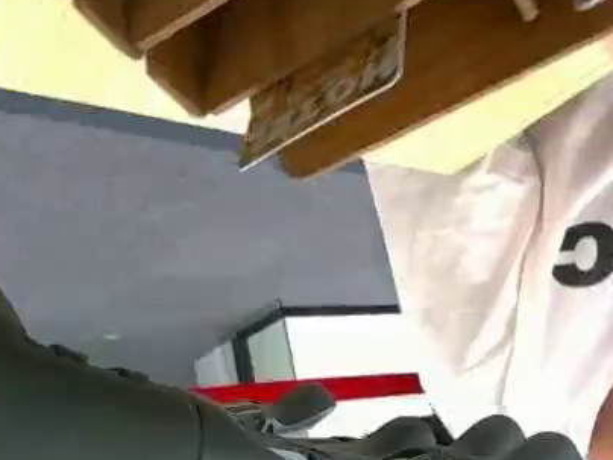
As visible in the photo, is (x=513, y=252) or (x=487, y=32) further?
(x=513, y=252)

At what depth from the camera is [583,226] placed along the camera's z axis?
0.549 meters

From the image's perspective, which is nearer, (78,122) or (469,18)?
(469,18)

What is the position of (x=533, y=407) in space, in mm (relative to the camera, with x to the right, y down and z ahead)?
(192, 150, 528)

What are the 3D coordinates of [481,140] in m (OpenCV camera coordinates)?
(0.146, -0.075, 0.535)

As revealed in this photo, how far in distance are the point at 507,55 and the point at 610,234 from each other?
42.4 cm

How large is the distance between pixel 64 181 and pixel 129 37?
182.3 centimetres

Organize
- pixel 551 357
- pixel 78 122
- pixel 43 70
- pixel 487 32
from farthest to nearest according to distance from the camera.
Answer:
pixel 78 122 > pixel 551 357 > pixel 43 70 > pixel 487 32

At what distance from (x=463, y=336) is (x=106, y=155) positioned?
148.7cm

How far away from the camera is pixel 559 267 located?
539 millimetres

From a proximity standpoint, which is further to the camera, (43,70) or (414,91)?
(43,70)

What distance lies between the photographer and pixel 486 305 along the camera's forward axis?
537 millimetres

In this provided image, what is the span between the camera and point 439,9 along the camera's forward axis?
0.207m

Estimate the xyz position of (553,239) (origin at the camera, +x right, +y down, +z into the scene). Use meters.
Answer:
(0.210, 0.007, 0.536)

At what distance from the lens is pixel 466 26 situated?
199mm

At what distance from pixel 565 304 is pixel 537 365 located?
5.8cm

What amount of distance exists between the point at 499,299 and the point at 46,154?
4.973 feet

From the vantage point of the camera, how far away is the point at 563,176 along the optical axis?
0.555 metres

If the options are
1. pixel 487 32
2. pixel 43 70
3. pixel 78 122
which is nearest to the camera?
pixel 487 32

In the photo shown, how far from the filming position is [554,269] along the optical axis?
0.538 meters

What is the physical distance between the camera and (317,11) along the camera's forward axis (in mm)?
197

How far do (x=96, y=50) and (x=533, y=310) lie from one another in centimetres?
37.3

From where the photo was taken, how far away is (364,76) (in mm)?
171
